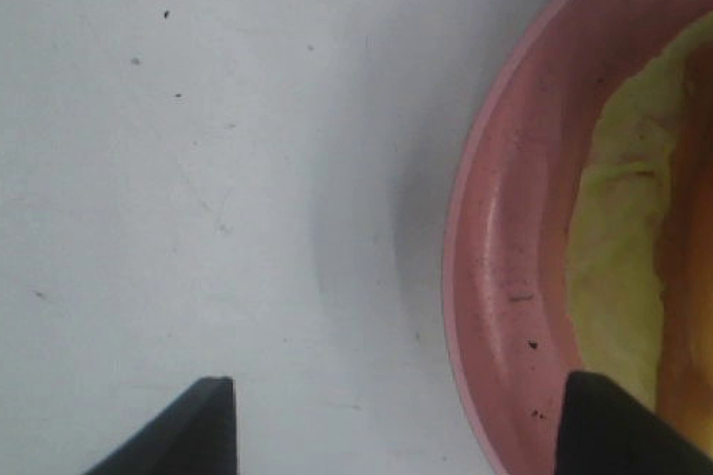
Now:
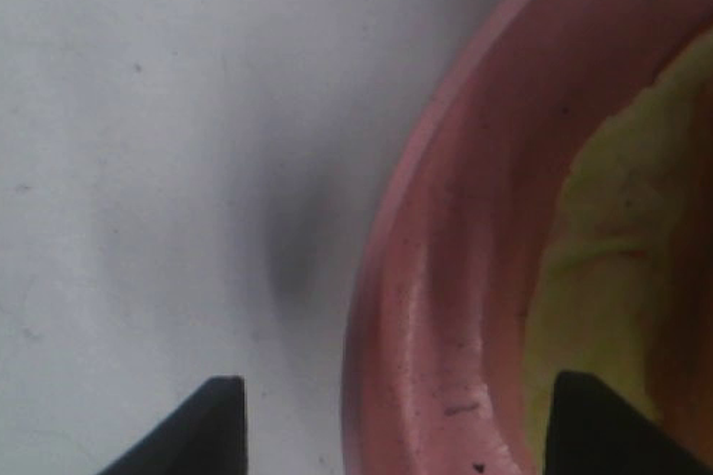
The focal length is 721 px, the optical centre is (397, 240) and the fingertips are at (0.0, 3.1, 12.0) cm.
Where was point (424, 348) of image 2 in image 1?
[496, 249]
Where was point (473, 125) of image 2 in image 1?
[536, 84]
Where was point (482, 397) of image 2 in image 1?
[535, 290]
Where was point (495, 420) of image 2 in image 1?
[544, 308]
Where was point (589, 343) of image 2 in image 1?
[614, 240]
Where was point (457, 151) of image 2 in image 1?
[525, 102]
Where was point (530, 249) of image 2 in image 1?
[572, 175]
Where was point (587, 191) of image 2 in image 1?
[613, 130]
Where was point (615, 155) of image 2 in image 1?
[632, 104]
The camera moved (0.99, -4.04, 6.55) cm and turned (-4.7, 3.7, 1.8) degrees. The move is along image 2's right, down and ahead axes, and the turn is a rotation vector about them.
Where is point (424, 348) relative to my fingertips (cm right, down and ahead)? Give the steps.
Same point in image 1: (496, 249)
Lens distortion: small
With the camera's turn undone = (496, 249) rotated by (4.7, -3.7, -1.8) degrees = (448, 188)
Shift in y = 188 - 348 = -160 px
Pixels from centre = 188 - 240 = -52 px
Depth = (focal length * move down - pixels from centre * move ahead) / shift = (721 * (-4.04) - (-52) * 6.55) / (-160) = (-2912.84 - (-340.6)) / (-160) = -2572.24 / (-160) = 16.1 cm
Right of the camera = (x - centre x) * depth / focal length = (424 - 397) * 16.1 / 721 = 0.6 cm
Down from the camera = (y - centre y) * depth / focal length = (348 - 240) * 16.1 / 721 = 2.4 cm
Offset = (right, down, depth) - fingertips = (0.6, 2.4, 16.1) - (0.0, 3.1, 12.0) = (0.6, -0.7, 4.1) cm
Between the fingers? no
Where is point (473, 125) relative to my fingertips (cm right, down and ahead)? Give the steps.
Same point in image 1: (536, 84)
Lens distortion: small
With the camera's turn undone = (536, 84) rotated by (4.7, -3.7, -1.8) degrees = (485, 19)
Shift in y = 19 - 125 = -106 px
Pixels from centre = 19 - 240 = -221 px
Depth = (focal length * move down - pixels from centre * move ahead) / shift = (721 * (-4.04) - (-221) * 6.55) / (-106) = (-2912.84 - (-1447.55)) / (-106) = -1465.29 / (-106) = 13.8 cm
Right of the camera = (x - centre x) * depth / focal length = (473 - 397) * 13.8 / 721 = 1.5 cm
Down from the camera = (y - centre y) * depth / focal length = (125 - 240) * 13.8 / 721 = -2.2 cm
Offset = (right, down, depth) - fingertips = (1.5, -2.2, 13.8) - (0.0, 3.1, 12.0) = (1.5, -5.3, 1.8) cm
Between the fingers? no
